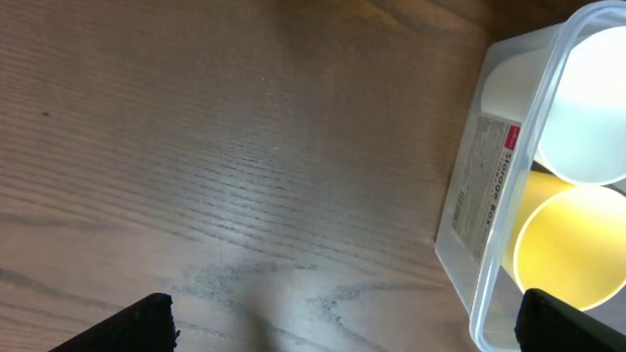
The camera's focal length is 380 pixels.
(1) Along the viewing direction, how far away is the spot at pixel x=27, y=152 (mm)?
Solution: Roughly 260 millimeters.
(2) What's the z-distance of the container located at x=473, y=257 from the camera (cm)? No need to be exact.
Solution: Roughly 21 centimeters.
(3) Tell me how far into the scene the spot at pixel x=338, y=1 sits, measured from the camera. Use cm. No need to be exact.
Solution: Roughly 24 centimeters.
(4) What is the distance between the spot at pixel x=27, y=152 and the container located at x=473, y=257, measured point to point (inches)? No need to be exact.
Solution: Roughly 11 inches.
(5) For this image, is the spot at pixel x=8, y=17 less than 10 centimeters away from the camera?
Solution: No.
